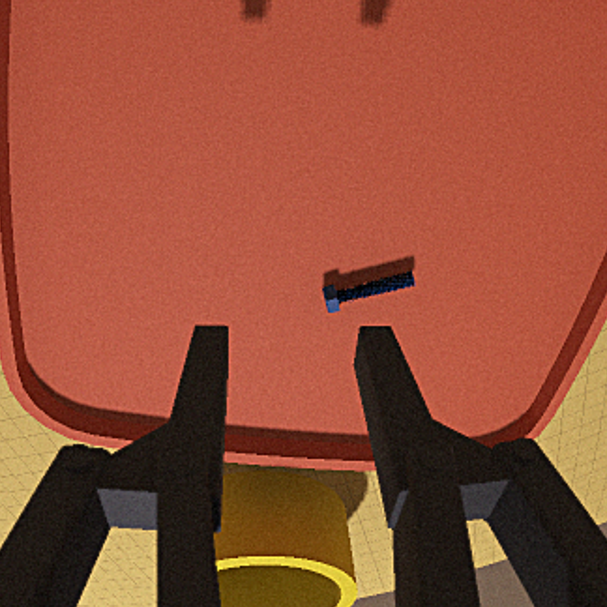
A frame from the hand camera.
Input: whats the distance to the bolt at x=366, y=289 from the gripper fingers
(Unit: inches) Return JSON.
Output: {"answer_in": 3.4}
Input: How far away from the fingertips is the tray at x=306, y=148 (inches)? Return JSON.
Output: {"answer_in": 3.2}
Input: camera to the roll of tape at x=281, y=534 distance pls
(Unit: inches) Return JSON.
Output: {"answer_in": 8.4}
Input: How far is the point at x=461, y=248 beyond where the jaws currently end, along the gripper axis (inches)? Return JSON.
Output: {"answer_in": 3.1}
